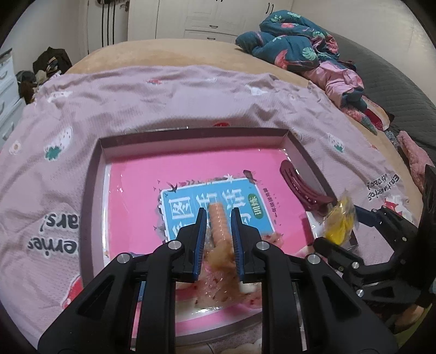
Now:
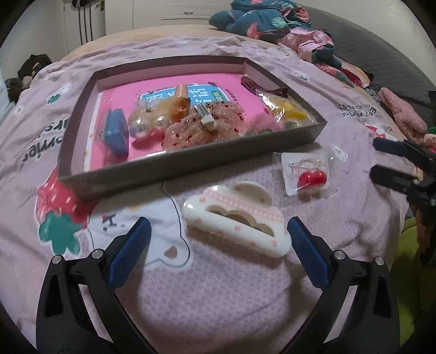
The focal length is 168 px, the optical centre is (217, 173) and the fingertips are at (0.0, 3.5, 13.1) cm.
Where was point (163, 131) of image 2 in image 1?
[197, 283]
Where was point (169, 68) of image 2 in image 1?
[196, 141]
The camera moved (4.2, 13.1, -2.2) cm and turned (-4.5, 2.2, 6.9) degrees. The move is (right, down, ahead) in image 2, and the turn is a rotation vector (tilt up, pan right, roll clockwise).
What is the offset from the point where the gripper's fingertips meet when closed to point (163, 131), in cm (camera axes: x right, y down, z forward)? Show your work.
In image 1: (197, 283)
Lens distortion: too large to triangulate
Depth ≈ 15.7 cm
Right of the camera ≈ -5.4 cm
Down from the camera ≈ -4.1 cm
Offset = (right, down, depth) - fingertips = (-5.4, -4.1, 15.7) - (0.0, 3.5, 13.1) = (-5.4, -7.6, 2.6) cm
Between the fingers? no
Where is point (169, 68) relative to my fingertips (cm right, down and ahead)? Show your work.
In image 1: (196, 141)
Lens distortion: too large to triangulate
Depth ≈ 25.1 cm
Right of the camera ≈ -8.8 cm
Down from the camera ≈ -19.0 cm
Offset = (right, down, depth) - fingertips = (-8.8, -19.0, 25.1) - (0.0, 3.5, 13.1) = (-8.8, -22.5, 12.0) cm
Between the fingers? no
